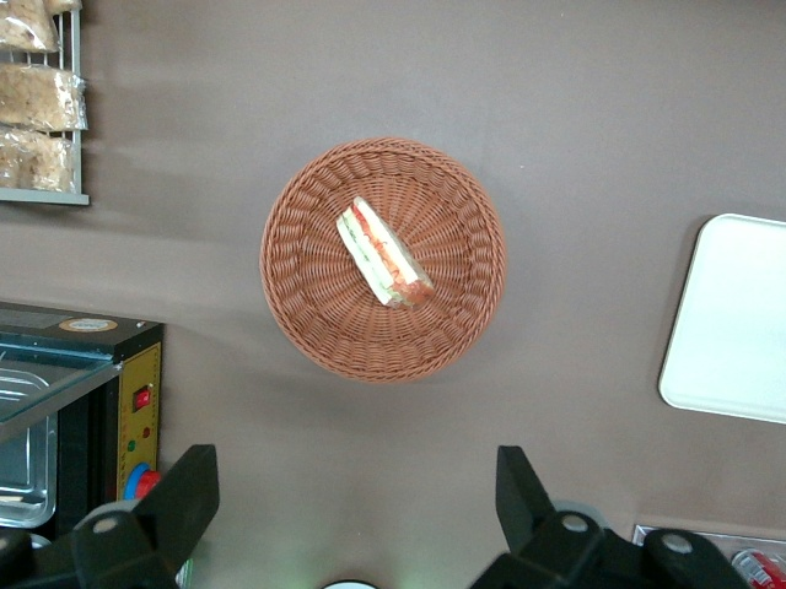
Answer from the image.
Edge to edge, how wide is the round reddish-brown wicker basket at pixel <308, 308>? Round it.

29 centimetres.

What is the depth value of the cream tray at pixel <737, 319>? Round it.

63 centimetres.

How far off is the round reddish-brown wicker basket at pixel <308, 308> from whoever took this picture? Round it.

61 centimetres.

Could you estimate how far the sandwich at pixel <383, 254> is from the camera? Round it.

52 centimetres.

